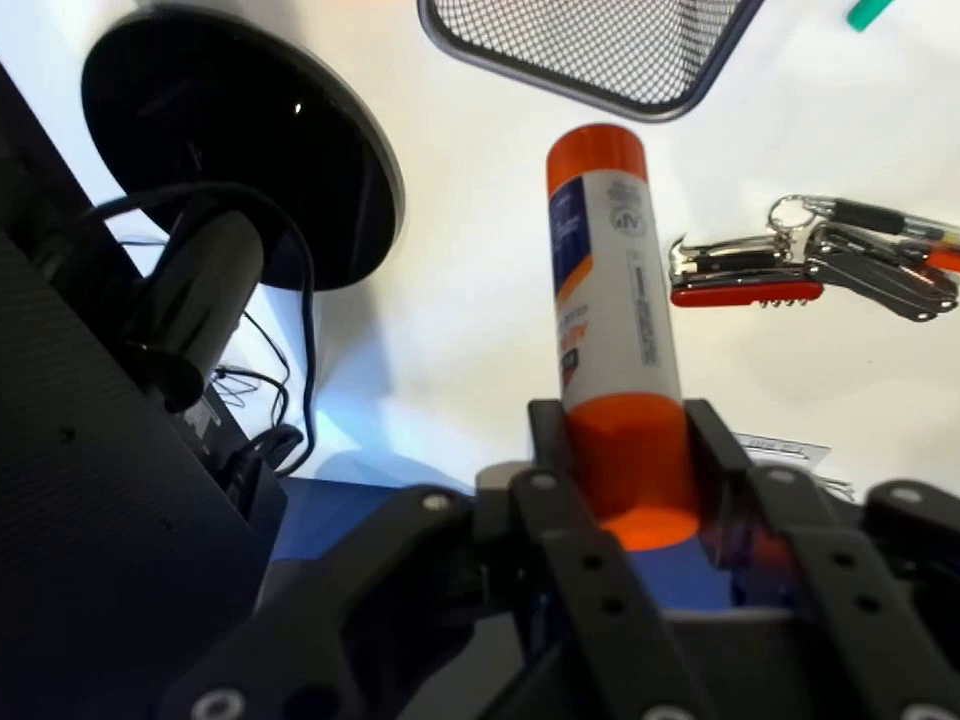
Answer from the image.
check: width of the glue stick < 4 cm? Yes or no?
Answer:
Yes
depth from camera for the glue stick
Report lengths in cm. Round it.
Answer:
That's 17 cm.
